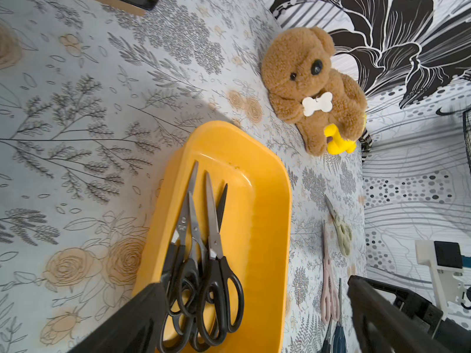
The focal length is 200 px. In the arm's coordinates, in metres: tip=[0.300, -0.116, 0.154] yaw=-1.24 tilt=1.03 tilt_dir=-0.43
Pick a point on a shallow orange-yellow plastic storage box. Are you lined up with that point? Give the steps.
Shallow orange-yellow plastic storage box: pixel (240, 163)
Going straight down, the gripper lands at: (139, 256)
Error right in the image ≈ 0.114 m
Error up in the image ≈ 0.105 m
Image right, in the arm's axes = (cos(yaw), sin(yaw)) = (cos(-1.24), sin(-1.24)) = (0.325, -0.946)
Image up, in the arm's axes = (-sin(yaw), cos(yaw)) = (0.946, 0.325)
Move = error right × image right + error up × image up = 0.114 × (0.325, -0.946) + 0.105 × (0.946, 0.325) = (0.136, -0.074) m
New position = tip + move = (0.300, -0.116) + (0.136, -0.074) = (0.436, -0.190) m
Distance to move = √(0.136² + (-0.074)²) = 0.155 m
Lined up (within 0.02 m)? 0.155 ≥ 0.02, so no
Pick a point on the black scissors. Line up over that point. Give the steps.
Black scissors: pixel (219, 272)
Going straight down, the gripper lands at: (139, 256)
Error right in the image ≈ 0.071 m
Error up in the image ≈ -0.020 m
Image right, in the arm's axes = (cos(yaw), sin(yaw)) = (cos(-1.24), sin(-1.24)) = (0.325, -0.946)
Image up, in the arm's axes = (-sin(yaw), cos(yaw)) = (0.946, 0.325)
Move = error right × image right + error up × image up = 0.071 × (0.325, -0.946) + (-0.020) × (0.946, 0.325) = (0.004, -0.074) m
New position = tip + move = (0.300, -0.116) + (0.004, -0.074) = (0.304, -0.190) m
Distance to move = √(0.004² + (-0.074)²) = 0.074 m
Already lined up (within 0.02 m)? 0.074 ≥ 0.02, so no
